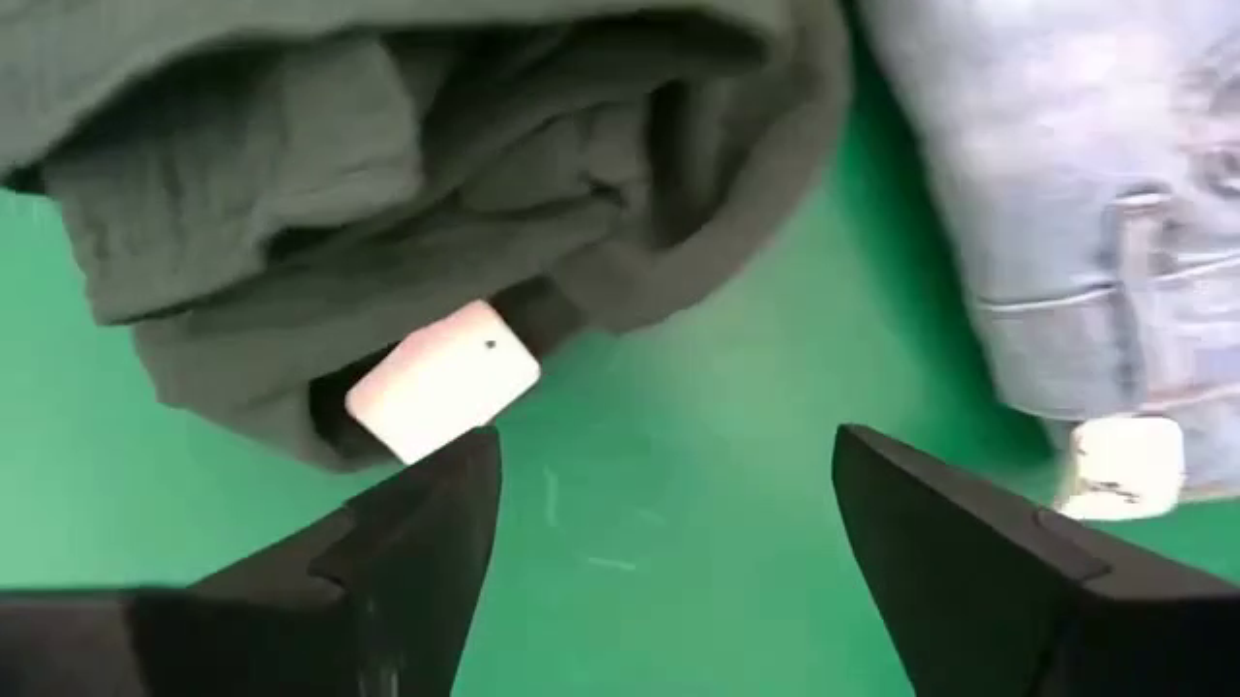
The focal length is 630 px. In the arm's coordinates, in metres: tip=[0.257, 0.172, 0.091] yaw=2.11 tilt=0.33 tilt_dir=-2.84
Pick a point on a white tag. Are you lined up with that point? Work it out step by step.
White tag: at (1126, 457)
Spot straight below the gripper: (631, 394)
Gap right in the picture ~ 0.152 m
Gap up in the picture ~ -0.017 m
Picture right, in the arm's axes = (cos(yaw), sin(yaw)) = (cos(2.11), sin(2.11)) = (-0.513, 0.858)
Picture up, in the arm's axes = (-sin(yaw), cos(yaw)) = (-0.858, -0.513)
Move = gap right * picture right + gap up * picture up = 0.152 * (-0.513, 0.858) + (-0.017) * (-0.858, -0.513) = (-0.063, 0.139) m
New position = tip + move = (0.257, 0.172) + (-0.063, 0.139) = (0.194, 0.311) m
Length of the move = sqrt((-0.063)**2 + 0.139**2) = 0.153 m
Lined up (within 0.02 m)? 0.153 >= 0.02, so no
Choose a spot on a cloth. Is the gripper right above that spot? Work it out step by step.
Cloth: at (1070, 97)
Spot straight below the gripper: (631, 394)
Gap right in the picture ~ 0.124 m
Gap up in the picture ~ 0.090 m
Picture right, in the arm's axes = (cos(yaw), sin(yaw)) = (cos(2.11), sin(2.11)) = (-0.513, 0.858)
Picture up, in the arm's axes = (-sin(yaw), cos(yaw)) = (-0.858, -0.513)
Move = gap right * picture right + gap up * picture up = 0.124 * (-0.513, 0.858) + 0.090 * (-0.858, -0.513) = (-0.141, 0.060) m
New position = tip + move = (0.257, 0.172) + (-0.141, 0.060) = (0.116, 0.232) m
Length of the move = sqrt((-0.141)**2 + 0.060**2) = 0.153 m
Lined up (within 0.02 m)? 0.153 >= 0.02, so no
